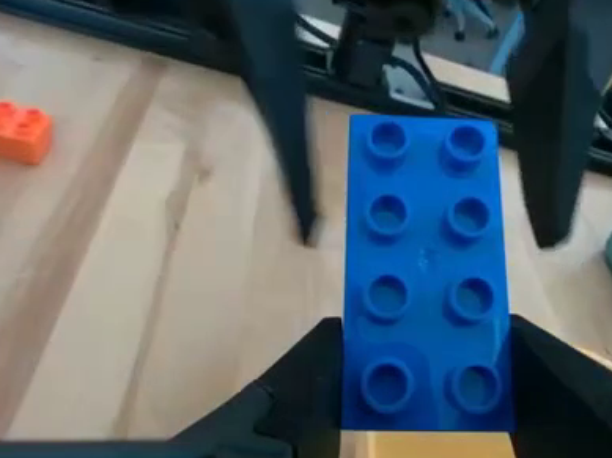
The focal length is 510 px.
If this photo were flipped horizontally, which side would the blue block @ (427, 307) be on, left or right?
Answer:
left
If you cut the picture in two and binned the half without the blue block @ (427, 307), which half, right or left, did you bin?
Answer:
left
